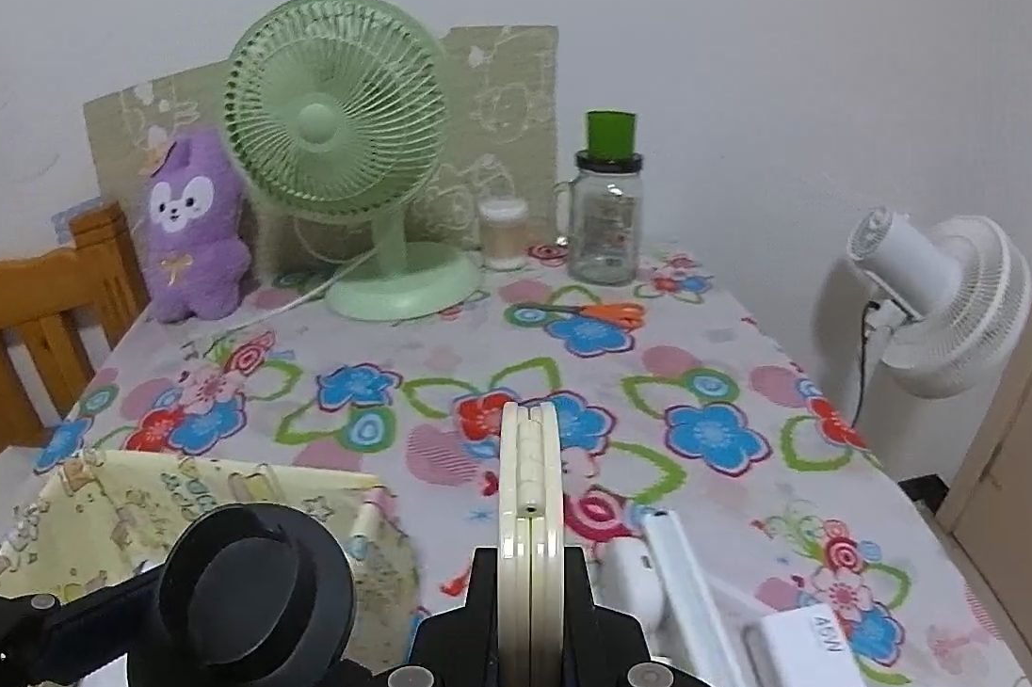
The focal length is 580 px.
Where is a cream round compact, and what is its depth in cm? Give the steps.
Location: (527, 557)
Edges: (497, 578), (564, 579)
Size in the image = √((564 − 497)² + (579 − 578)²) = 67 px
Actual size ≈ 1.0 cm
Depth = focal length × actual size / size in the image = 580 × 1.0 / 67 = 8.7 cm
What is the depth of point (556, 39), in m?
0.569
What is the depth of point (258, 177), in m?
0.461
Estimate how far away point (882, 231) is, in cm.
61.6
